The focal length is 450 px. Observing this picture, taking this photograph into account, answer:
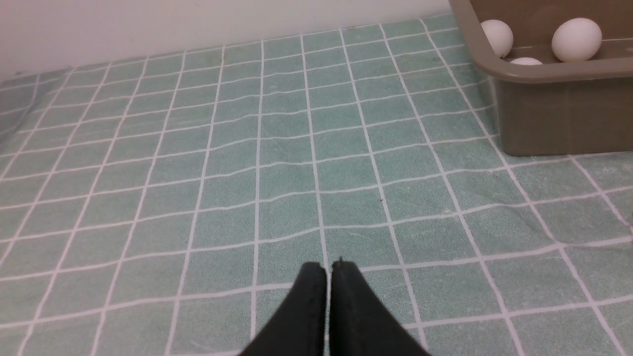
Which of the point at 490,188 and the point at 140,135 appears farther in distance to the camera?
the point at 140,135

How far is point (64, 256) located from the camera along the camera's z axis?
0.32 metres

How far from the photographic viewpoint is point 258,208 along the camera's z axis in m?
0.34

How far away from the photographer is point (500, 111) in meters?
0.32

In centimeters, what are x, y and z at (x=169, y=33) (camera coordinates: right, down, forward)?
(-18.1, -18.3, 54.6)

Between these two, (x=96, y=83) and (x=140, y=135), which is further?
(x=96, y=83)

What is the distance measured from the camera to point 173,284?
29.3 cm

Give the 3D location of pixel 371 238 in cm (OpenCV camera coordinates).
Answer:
(3.5, 3.7, 30.1)

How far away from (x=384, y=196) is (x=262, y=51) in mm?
287

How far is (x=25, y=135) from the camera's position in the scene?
45.2cm

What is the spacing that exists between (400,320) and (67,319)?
0.21 meters

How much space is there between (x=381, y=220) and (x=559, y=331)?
0.409 feet

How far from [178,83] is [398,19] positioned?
0.28 meters

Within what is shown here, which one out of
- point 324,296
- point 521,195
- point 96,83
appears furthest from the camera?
point 96,83

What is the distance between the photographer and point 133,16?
53.1 centimetres

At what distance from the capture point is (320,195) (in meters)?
0.34

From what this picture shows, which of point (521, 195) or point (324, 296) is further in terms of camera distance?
point (521, 195)

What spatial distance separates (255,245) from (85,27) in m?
0.40

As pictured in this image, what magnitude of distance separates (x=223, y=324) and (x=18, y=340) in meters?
0.13

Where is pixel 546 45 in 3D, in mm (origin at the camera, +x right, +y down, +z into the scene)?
(228, -139, 450)

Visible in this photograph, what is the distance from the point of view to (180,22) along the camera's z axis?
53.9cm

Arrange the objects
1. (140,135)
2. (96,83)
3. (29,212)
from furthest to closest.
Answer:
(96,83) → (140,135) → (29,212)

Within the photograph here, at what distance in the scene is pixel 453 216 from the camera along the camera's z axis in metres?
0.31
